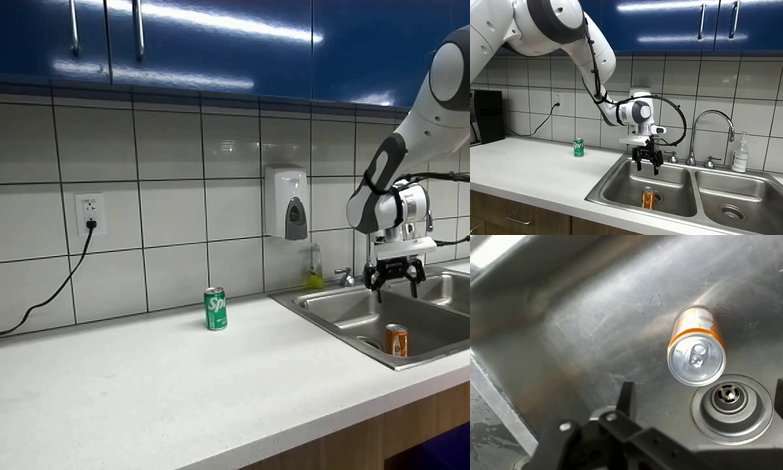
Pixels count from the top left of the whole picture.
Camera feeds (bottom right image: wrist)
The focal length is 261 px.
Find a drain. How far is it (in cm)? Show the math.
Location: (728, 434)
Edge pixels: (699, 428), (768, 392)
Apparent size = sqrt((768 - 699)**2 + (428 - 392)**2) = 78 px
Physical size ~ 10.4 cm
Depth = focal length * physical size / apparent size = 261 * 10.4 / 78 = 34.8 cm
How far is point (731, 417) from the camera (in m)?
0.360
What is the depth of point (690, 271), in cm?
30.3
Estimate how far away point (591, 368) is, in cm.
35.6
